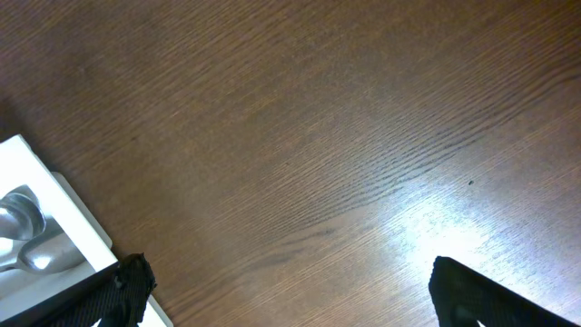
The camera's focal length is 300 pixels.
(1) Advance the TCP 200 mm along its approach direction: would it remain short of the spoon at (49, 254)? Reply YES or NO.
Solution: NO
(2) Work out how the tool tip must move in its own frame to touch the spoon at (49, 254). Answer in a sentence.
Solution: It's 204 mm to the left, 103 mm down and 120 mm forward in the gripper's frame.
